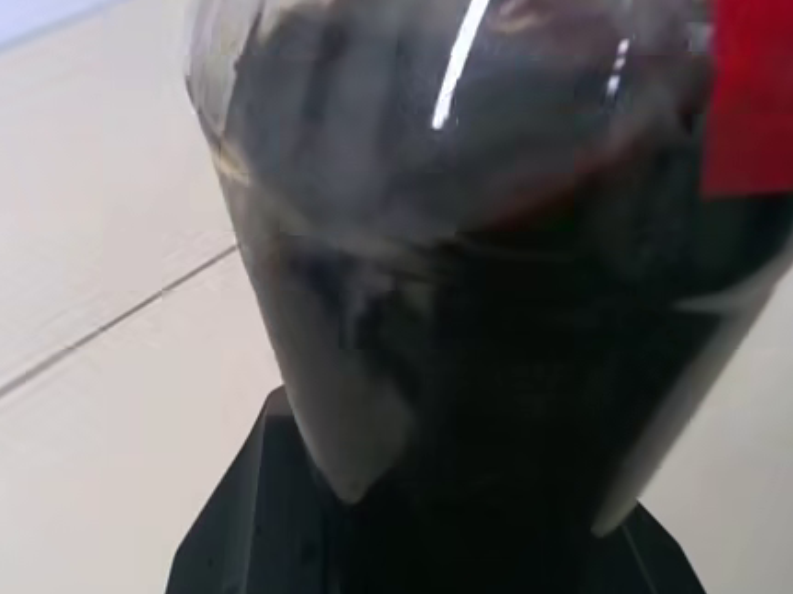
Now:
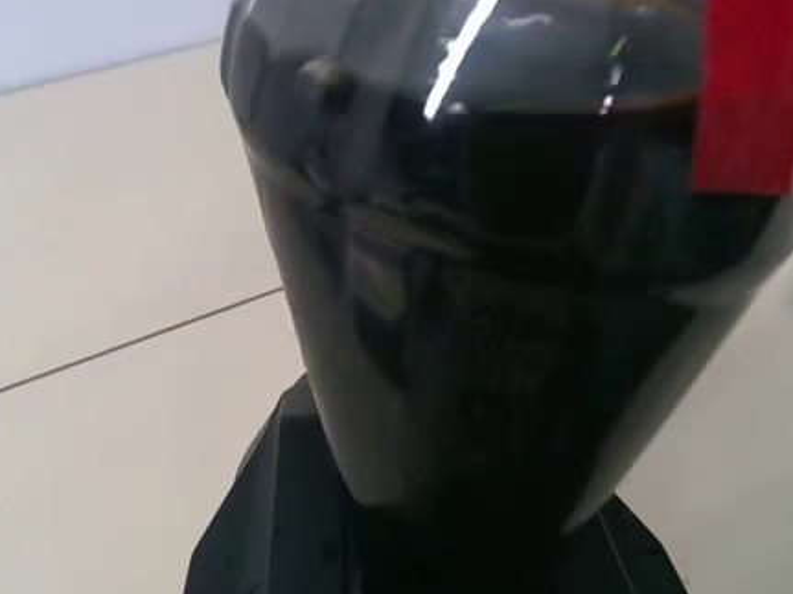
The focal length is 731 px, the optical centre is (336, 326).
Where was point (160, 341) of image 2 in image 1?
[113, 335]
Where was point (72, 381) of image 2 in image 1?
[37, 392]
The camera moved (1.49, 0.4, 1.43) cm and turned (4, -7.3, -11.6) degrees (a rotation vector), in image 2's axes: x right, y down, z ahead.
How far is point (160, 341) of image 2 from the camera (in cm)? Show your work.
Same point in image 1: (113, 335)
Lens distortion: small
Corrected for the turn = (113, 335) rotated by (-4, 7.3, 11.6) degrees = (208, 350)
Parallax in x = 208 - 160 = 48 px
Pixels from centre = 208 - 336 = -128 px
Depth = (focal length * move right - pixels from centre * move ahead) / parallax = (731 * 1.49 - (-128) * 1.43) / 48 = (1089.19 - (-183.04)) / 48 = 1272.23 / 48 = 26.5 cm
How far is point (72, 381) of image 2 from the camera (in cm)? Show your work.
Same point in image 1: (37, 392)
Lens distortion: small
Corrected for the turn = (37, 392) rotated by (-4, 7.3, 11.6) degrees = (127, 389)
Parallax in x = 127 - 72 = 55 px
Pixels from centre = 127 - 336 = -209 px
Depth = (focal length * move right - pixels from centre * move ahead) / parallax = (731 * 1.49 - (-209) * 1.43) / 55 = (1089.19 - (-298.87)) / 55 = 1388.06 / 55 = 25.2 cm
